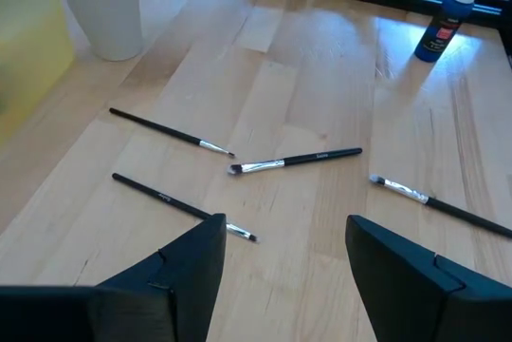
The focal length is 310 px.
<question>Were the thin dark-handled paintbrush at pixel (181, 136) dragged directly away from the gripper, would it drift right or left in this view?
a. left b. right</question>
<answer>a.</answer>
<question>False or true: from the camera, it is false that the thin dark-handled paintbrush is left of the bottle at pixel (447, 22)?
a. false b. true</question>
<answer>a.</answer>
